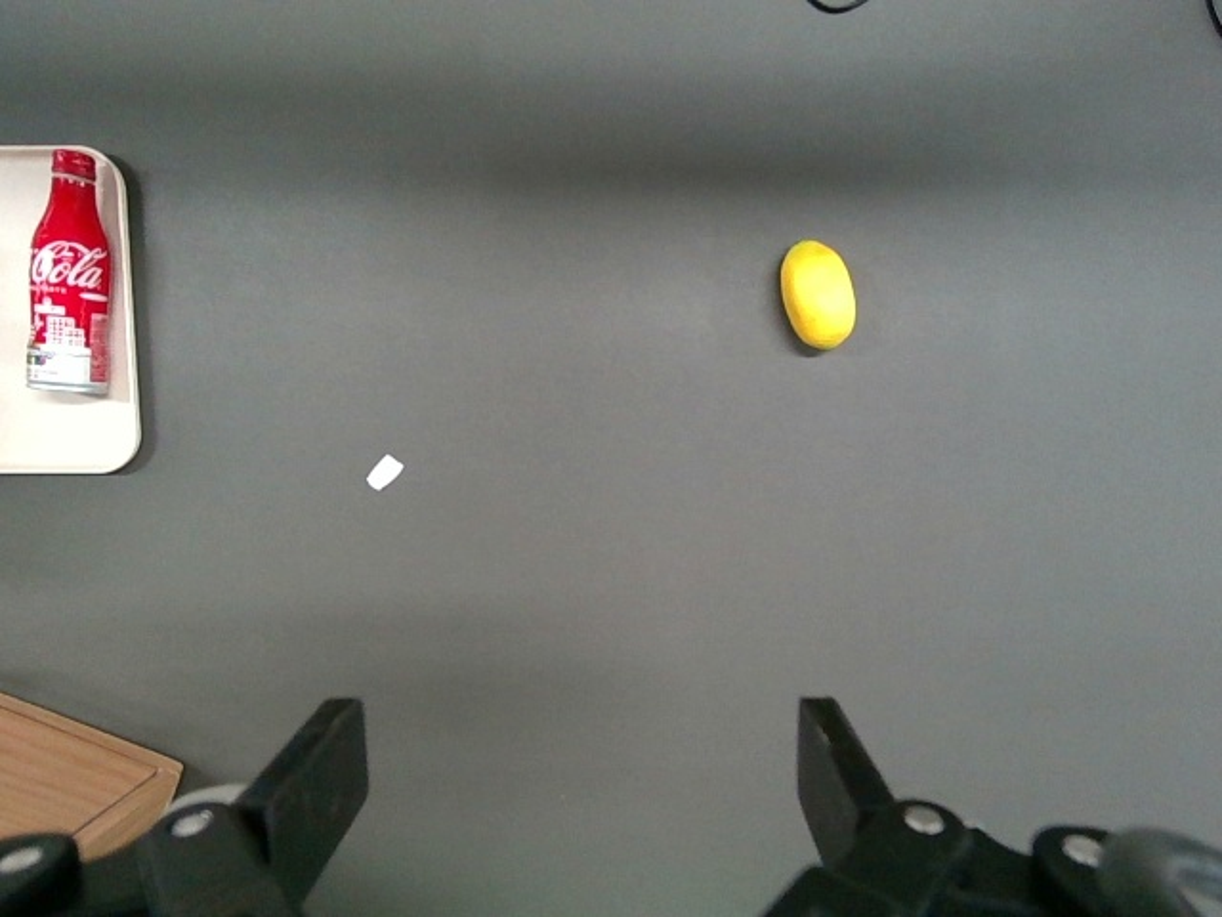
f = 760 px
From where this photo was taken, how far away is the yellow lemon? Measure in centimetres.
about 52.6 cm

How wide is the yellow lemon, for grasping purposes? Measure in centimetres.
about 4.8 cm

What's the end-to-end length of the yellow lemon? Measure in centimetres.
about 7.3 cm

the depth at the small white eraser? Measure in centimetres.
about 57.9 cm

